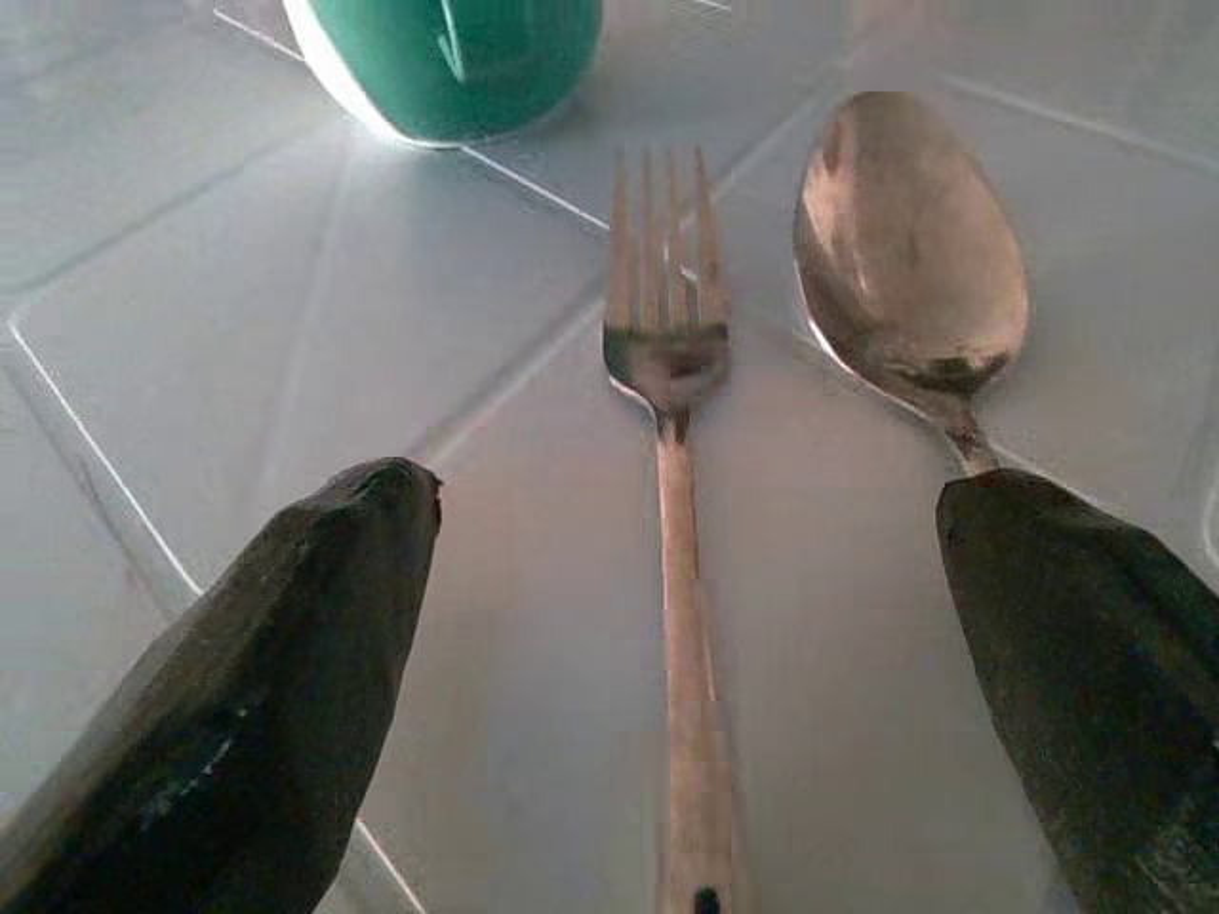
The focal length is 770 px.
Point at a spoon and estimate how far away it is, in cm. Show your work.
Position in the image: (911, 248)
Edge pixels: (811, 309), (1022, 260)
Span in the image = √((1022 - 811)² + (309 - 260)²) = 217 px
Physical span ≈ 3.8 cm
Depth = focal length · physical span / span in the image = 770 · 3.8 / 217 = 13.5 cm
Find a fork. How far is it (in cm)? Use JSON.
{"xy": [663, 362], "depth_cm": 14.0}
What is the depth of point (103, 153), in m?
0.205
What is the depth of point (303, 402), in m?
0.140
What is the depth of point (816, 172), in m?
0.145
